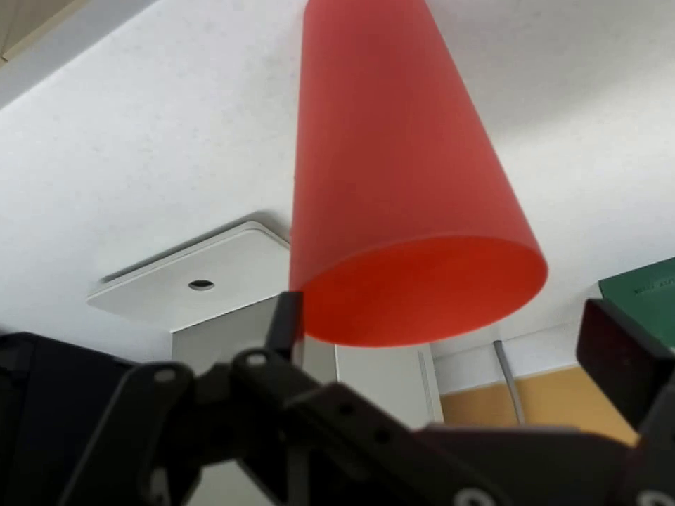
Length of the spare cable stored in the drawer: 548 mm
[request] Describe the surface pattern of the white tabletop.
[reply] faint grey speckles or mottling
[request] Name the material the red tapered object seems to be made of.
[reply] plastic
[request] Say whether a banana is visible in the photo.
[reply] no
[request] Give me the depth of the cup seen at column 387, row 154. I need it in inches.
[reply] 6.1
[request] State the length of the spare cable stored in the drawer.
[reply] 548 mm
